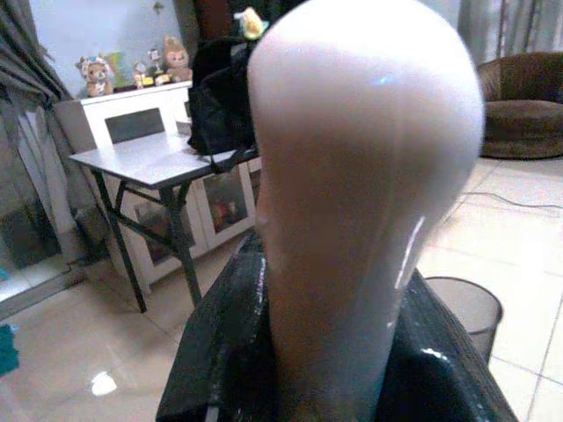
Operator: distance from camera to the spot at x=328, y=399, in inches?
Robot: The depth is 2.4 in.
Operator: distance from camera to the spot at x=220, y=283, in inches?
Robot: The depth is 2.8 in.
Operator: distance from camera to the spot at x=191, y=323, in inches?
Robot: The depth is 2.9 in.
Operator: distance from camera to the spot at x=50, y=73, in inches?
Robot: The depth is 53.9 in.
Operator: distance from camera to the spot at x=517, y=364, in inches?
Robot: The depth is 38.5 in.
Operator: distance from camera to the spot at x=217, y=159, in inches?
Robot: The depth is 34.5 in.
